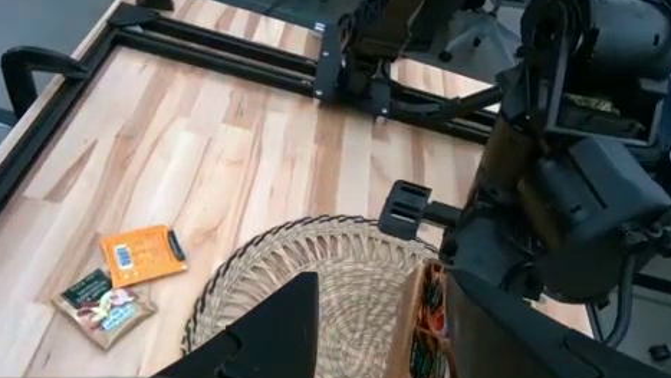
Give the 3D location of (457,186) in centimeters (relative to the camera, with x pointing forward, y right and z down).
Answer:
(72.2, 19.0, -0.4)

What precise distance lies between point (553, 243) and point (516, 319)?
20.4 centimetres

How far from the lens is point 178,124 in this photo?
0.65 m

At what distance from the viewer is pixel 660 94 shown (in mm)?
266

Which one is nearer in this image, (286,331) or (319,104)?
(286,331)

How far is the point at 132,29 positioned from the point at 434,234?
0.55m

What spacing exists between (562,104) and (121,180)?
49.1cm

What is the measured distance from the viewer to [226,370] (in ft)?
0.20

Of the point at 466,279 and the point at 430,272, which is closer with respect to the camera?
the point at 466,279

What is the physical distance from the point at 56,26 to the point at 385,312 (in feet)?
6.80

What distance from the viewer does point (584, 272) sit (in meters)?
0.26

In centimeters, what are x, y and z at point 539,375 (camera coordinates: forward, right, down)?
(6.3, 2.8, 2.6)

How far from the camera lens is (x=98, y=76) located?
66.8cm

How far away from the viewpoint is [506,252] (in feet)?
1.07

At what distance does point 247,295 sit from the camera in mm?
504

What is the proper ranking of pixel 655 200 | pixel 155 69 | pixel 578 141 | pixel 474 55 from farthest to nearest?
1. pixel 474 55
2. pixel 155 69
3. pixel 578 141
4. pixel 655 200

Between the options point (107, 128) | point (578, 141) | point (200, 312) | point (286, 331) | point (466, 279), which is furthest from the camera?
point (107, 128)

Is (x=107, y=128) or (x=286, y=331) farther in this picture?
(x=107, y=128)

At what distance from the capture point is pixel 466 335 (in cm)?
8.9

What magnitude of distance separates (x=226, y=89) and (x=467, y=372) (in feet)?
2.25

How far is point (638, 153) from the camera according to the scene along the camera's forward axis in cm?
27.4

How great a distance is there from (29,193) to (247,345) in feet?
1.83

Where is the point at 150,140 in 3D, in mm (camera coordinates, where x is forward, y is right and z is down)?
(617, -243, -63)
